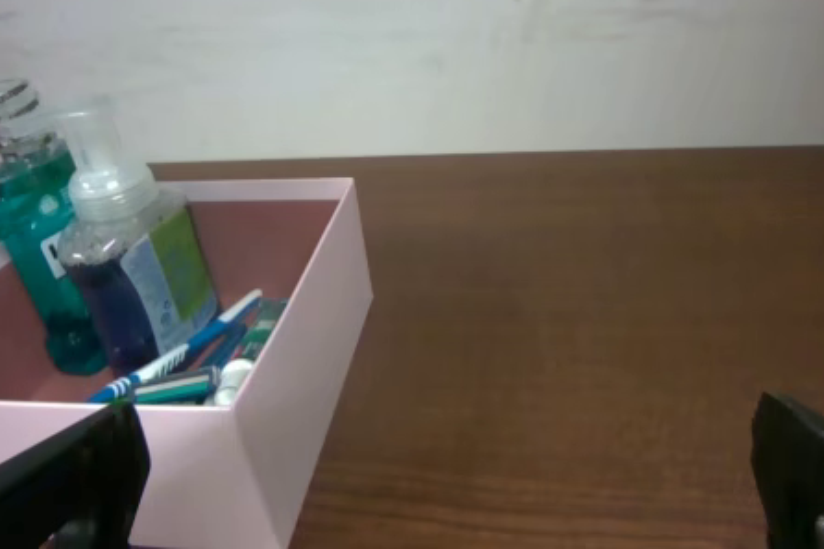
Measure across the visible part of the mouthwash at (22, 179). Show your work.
True size ≈ 16.4 cm
Opposite edges: (7, 82), (50, 358)
Apparent size = sqrt((50 - 7)^2 + (358 - 82)^2) = 279 px
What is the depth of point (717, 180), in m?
0.533
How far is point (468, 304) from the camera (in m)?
0.407
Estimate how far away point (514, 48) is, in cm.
57.7
